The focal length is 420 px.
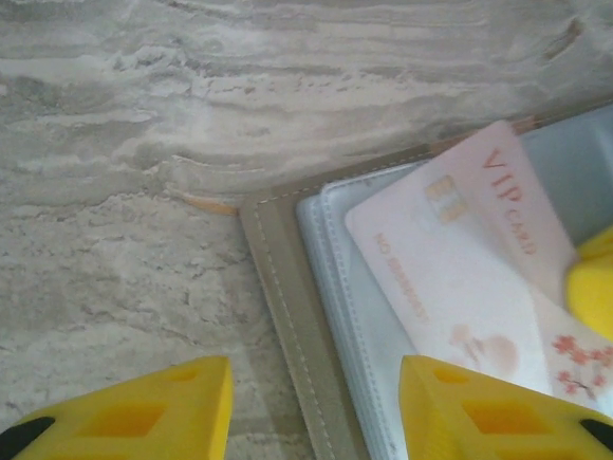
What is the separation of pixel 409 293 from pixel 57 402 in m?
0.090

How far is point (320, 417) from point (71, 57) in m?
0.115

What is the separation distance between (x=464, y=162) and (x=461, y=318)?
4.2 centimetres

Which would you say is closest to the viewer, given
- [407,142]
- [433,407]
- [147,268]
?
[433,407]

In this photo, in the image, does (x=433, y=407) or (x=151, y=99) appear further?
(x=151, y=99)

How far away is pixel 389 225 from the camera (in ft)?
0.356

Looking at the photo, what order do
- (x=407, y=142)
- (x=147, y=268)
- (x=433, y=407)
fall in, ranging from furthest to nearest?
(x=407, y=142) > (x=147, y=268) > (x=433, y=407)

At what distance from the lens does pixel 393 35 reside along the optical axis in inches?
5.09

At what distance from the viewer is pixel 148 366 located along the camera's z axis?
104mm

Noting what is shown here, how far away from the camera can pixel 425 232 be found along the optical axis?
110 millimetres

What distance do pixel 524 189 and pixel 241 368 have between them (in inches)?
3.62

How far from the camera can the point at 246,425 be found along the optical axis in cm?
10.8

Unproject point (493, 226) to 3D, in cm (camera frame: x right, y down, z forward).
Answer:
(5.1, -0.1, 11.3)

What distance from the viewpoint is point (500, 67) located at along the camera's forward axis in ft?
0.456

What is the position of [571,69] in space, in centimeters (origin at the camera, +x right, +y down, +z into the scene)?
(9.6, -5.8, 14.7)

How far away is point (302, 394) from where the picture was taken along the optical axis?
0.113 metres

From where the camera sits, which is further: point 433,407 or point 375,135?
point 375,135

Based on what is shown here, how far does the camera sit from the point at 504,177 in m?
0.114

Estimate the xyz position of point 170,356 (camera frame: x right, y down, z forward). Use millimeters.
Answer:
(-34, 32, 105)

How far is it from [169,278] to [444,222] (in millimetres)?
74

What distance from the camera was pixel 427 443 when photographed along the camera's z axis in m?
0.073

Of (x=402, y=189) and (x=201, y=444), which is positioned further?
(x=402, y=189)
